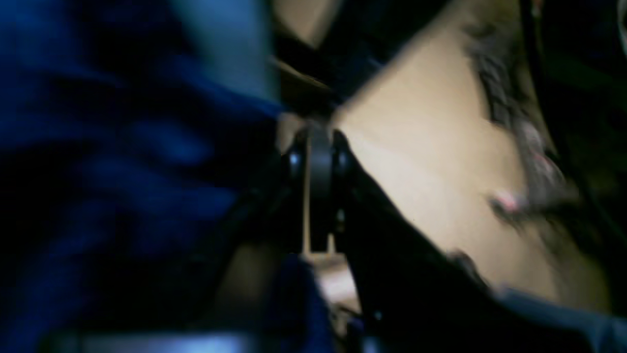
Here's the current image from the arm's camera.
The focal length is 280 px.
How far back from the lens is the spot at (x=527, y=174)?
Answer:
168.3 cm
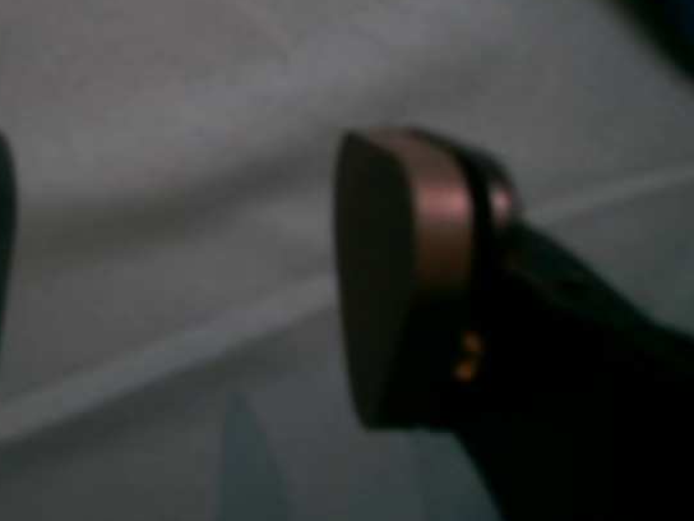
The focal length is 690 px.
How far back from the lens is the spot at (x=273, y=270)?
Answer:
22.0 cm
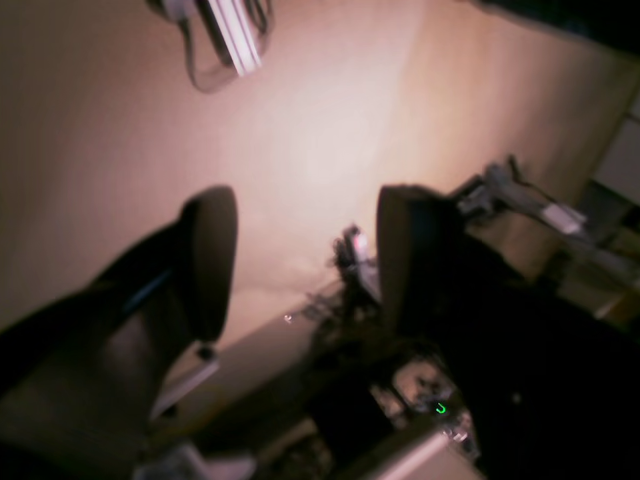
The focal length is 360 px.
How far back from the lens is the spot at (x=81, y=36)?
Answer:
17.0 cm
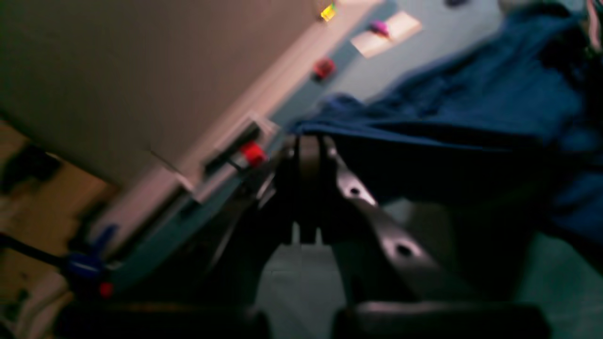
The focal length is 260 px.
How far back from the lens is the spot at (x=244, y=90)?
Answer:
65.8 cm
